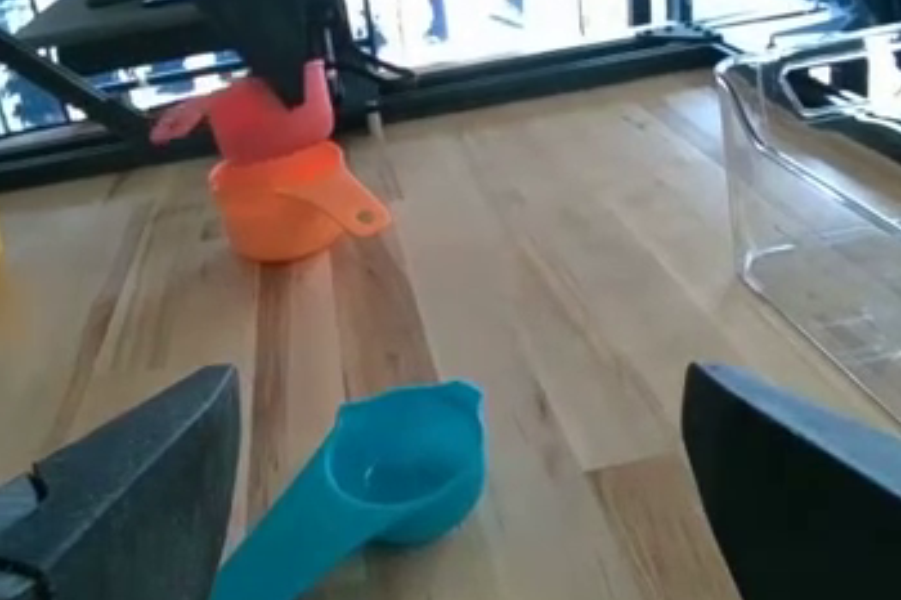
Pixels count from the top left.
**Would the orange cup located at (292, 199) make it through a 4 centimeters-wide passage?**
no

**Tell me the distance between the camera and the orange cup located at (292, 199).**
49.3 centimeters

